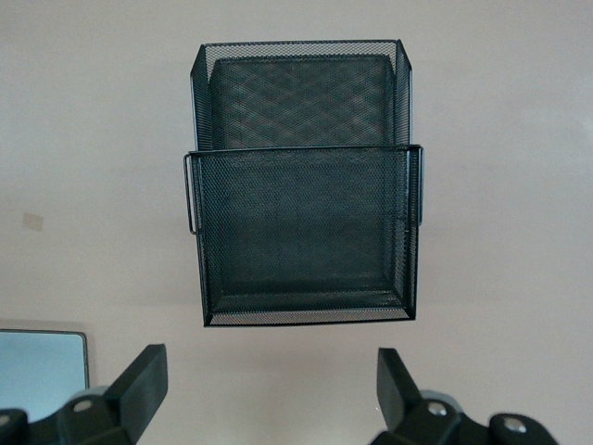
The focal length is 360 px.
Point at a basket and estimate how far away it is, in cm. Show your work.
Location: (303, 171)
Endpoints: (300, 42), (308, 323)
Size in the image = √((308 − 300)² + (323 − 42)²) = 281 px
Actual size ≈ 38.0 cm
Distance from the camera = focal length × actual size / size in the image = 360 × 38.0 / 281 = 48.7 cm
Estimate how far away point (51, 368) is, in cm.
57.6
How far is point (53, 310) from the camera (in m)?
0.564
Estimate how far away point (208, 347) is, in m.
0.576
